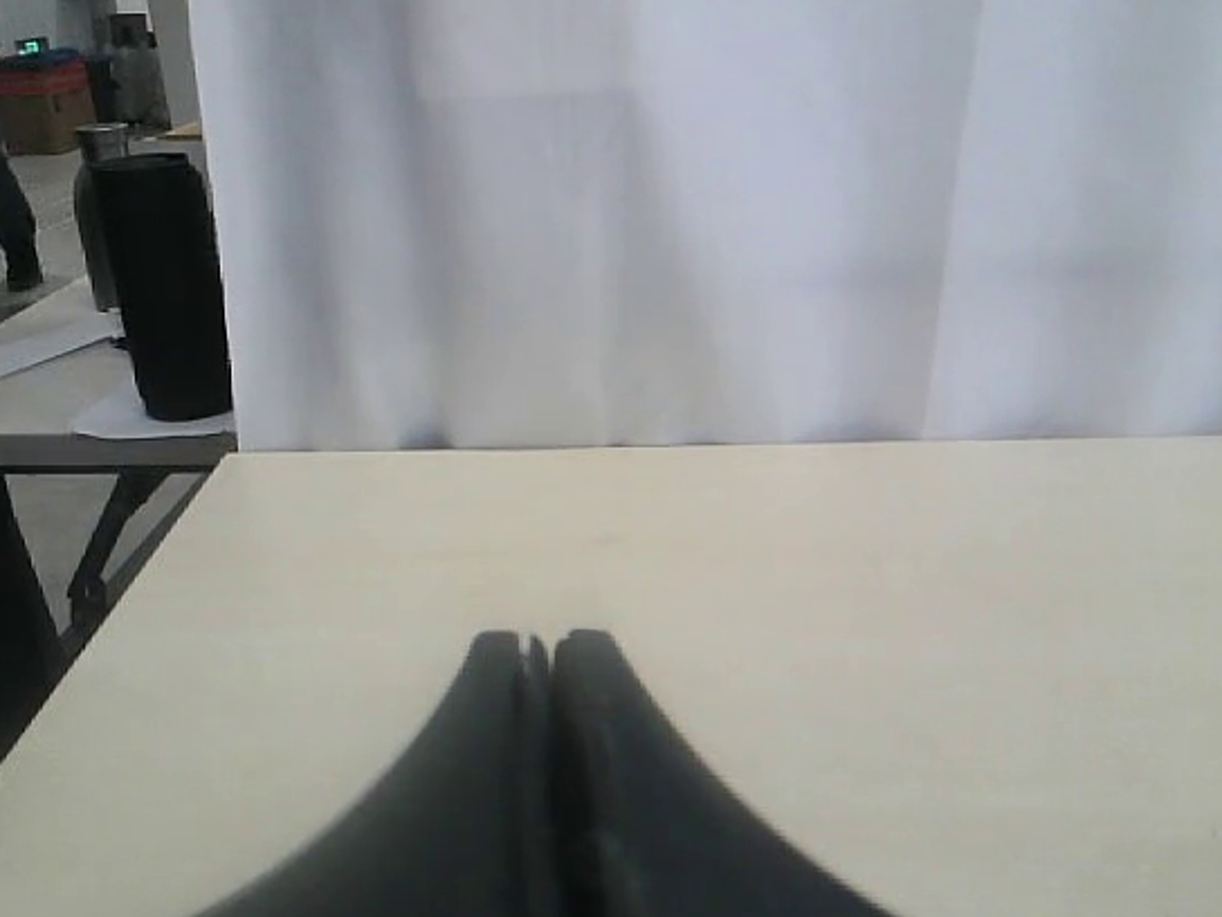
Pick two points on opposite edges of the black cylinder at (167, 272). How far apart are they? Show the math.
Real size ≈ 16.6 cm
Endpoints: (143, 155), (198, 417)
Size in the image = sqrt((198 - 143)^2 + (417 - 155)^2) = 268 px
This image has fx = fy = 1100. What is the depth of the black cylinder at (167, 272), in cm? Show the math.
Depth = focal length * real size / size in the image = 1100 * 16.6 / 268 = 68.1 cm
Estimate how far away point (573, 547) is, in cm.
58.0
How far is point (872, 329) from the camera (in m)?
0.645
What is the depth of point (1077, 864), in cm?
37.6
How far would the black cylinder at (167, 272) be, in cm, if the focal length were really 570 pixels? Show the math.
Depth = focal length * real size / size in the image = 570 * 16.6 / 268 = 35.3 cm
